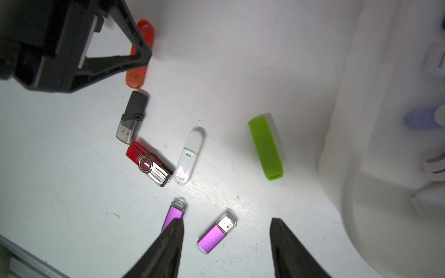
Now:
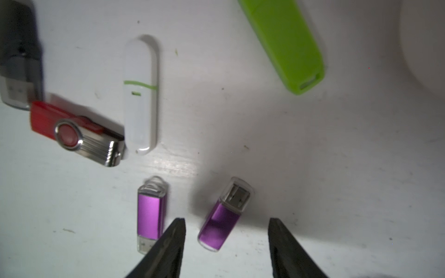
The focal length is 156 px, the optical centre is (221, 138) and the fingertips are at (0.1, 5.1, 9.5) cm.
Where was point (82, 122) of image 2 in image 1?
[154, 159]
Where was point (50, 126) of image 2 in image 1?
[137, 156]
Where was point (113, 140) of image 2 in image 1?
[167, 172]
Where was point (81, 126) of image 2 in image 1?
[154, 161]
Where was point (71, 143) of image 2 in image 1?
[145, 169]
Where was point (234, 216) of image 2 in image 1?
[221, 235]
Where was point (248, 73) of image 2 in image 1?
[247, 161]
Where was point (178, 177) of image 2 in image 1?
[195, 202]
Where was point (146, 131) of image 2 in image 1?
[187, 174]
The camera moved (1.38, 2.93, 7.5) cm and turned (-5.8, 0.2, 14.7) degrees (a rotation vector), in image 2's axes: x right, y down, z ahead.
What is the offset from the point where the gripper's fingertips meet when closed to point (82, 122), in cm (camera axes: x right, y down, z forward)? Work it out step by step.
In image 1: (154, 159)
Lens distortion: small
Without the rotation = (154, 159) rotated by (5.8, -0.2, -14.7) degrees = (160, 159)
Parallax in x = 160 - 82 = 78 px
Pixels from centre = 160 - 221 = -61 px
Depth = (focal length * move right - pixels from centre * move ahead) / parallax = (156 * 1.38 - (-61) * 7.5) / 78 = (215.28 - (-457.5)) / 78 = 672.78 / 78 = 8.6 cm
Right of the camera = (x - centre x) * depth / focal length = (82 - 221) * 8.6 / 156 = -7.7 cm
Down from the camera = (y - centre y) * depth / focal length = (122 - 138) * 8.6 / 156 = -0.9 cm
Offset = (right, down, depth) - fingertips = (-7.7, -0.9, 8.6) - (0.1, 5.1, 9.5) = (-7.8, -6.0, -0.9) cm
Would the fingertips close on that exact spot? no
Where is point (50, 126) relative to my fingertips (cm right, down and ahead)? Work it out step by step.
In image 1: (137, 156)
Lens distortion: small
Without the rotation = (137, 156) rotated by (5.8, -0.2, -14.7) degrees = (143, 161)
Parallax in x = 143 - 50 = 93 px
Pixels from centre = 143 - 221 = -78 px
Depth = (focal length * move right - pixels from centre * move ahead) / parallax = (156 * 1.38 - (-78) * 7.5) / 93 = (215.28 - (-585)) / 93 = 800.28 / 93 = 8.6 cm
Right of the camera = (x - centre x) * depth / focal length = (50 - 221) * 8.6 / 156 = -9.4 cm
Down from the camera = (y - centre y) * depth / focal length = (126 - 138) * 8.6 / 156 = -0.7 cm
Offset = (right, down, depth) - fingertips = (-9.4, -0.7, 8.6) - (0.1, 5.1, 9.5) = (-9.5, -5.8, -0.9) cm
Would the fingertips close on that exact spot? no
